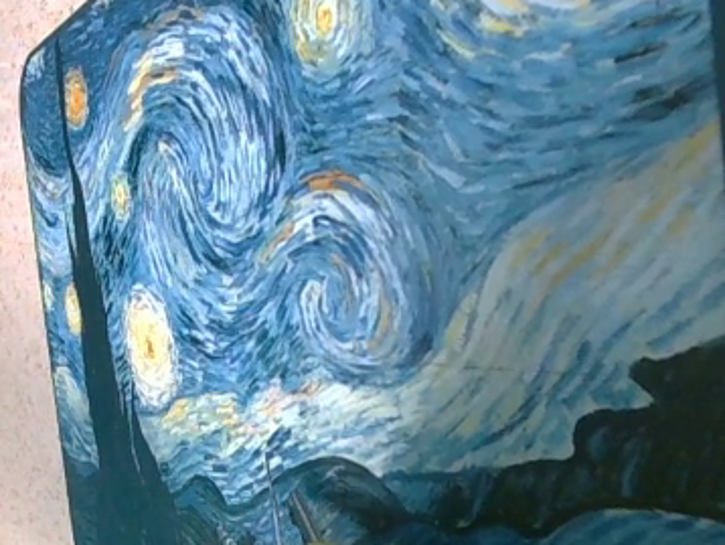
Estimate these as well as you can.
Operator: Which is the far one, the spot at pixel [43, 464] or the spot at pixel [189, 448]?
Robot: the spot at pixel [43, 464]
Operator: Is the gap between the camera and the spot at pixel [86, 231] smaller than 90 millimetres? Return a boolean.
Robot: false
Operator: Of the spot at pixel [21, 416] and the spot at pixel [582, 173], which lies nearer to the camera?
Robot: the spot at pixel [582, 173]
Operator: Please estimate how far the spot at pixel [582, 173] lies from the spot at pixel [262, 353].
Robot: around 59 millimetres
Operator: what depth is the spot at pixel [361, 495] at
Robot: around 102 millimetres
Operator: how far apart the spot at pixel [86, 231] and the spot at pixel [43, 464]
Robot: around 351 millimetres
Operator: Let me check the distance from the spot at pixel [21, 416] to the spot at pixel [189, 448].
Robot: around 402 millimetres
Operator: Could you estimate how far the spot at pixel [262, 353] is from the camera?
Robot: around 116 millimetres
